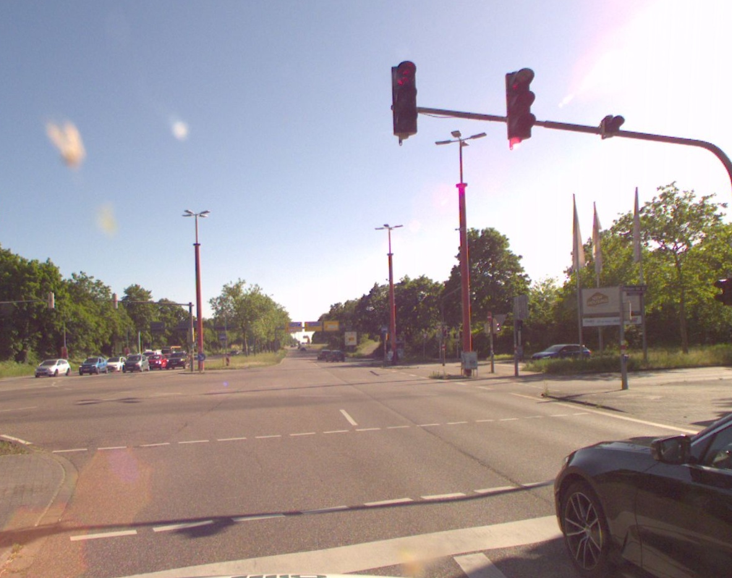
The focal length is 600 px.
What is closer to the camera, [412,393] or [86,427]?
[86,427]

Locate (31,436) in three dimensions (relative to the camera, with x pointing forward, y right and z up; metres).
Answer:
(10.49, -6.47, -2.78)

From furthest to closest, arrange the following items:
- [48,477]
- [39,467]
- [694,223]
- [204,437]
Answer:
1. [694,223]
2. [204,437]
3. [39,467]
4. [48,477]

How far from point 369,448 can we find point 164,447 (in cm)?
335

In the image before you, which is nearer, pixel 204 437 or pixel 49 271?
pixel 204 437

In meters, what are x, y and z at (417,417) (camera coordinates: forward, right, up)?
(13.71, 1.07, -2.90)

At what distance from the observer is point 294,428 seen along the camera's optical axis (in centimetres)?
1174

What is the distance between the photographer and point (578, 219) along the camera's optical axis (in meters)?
37.6

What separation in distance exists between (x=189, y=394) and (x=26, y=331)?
53.5 meters

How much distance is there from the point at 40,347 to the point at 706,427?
248 ft

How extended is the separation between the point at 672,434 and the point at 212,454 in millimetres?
6955

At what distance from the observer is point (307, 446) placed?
961 cm

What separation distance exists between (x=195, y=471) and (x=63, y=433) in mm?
5056

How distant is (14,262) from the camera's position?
60052 mm

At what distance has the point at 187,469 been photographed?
763 cm

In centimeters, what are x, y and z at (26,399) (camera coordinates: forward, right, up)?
(1930, -1202, -384)

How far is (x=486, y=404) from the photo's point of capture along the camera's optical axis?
16634 mm

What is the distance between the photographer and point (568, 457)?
4.49 metres

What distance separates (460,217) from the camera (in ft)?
110

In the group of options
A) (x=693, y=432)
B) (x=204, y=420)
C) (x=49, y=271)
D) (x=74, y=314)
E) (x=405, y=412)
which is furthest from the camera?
(x=74, y=314)

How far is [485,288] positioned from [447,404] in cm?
4929

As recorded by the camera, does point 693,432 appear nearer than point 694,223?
Yes

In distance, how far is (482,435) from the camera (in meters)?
10.9
